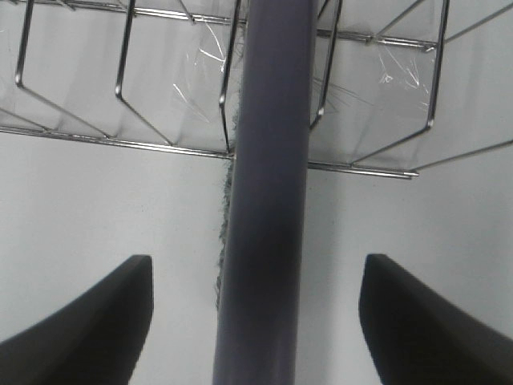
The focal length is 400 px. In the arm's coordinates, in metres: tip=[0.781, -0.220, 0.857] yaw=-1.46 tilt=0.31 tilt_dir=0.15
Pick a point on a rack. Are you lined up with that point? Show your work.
Rack: pixel (184, 15)
Where the gripper would land: (256, 271)
Error right in the image ~ -0.044 m
Error up in the image ~ 0.126 m
Image right, in the arm's axes = (cos(yaw), sin(yaw)) = (cos(-1.46), sin(-1.46)) = (0.111, -0.994)
Image up, in the arm's axes = (-sin(yaw), cos(yaw)) = (0.994, 0.111)
Move = error right * image right + error up * image up = -0.044 * (0.111, -0.994) + 0.126 * (0.994, 0.111) = (0.120, 0.058) m
Goal = tip + move = (0.781, -0.220) + (0.120, 0.058) = (0.901, -0.162) m
Distance to move = sqrt(0.120**2 + 0.058**2) = 0.133 m
Lined up (within 0.02 m)? 0.133 >= 0.02, so no
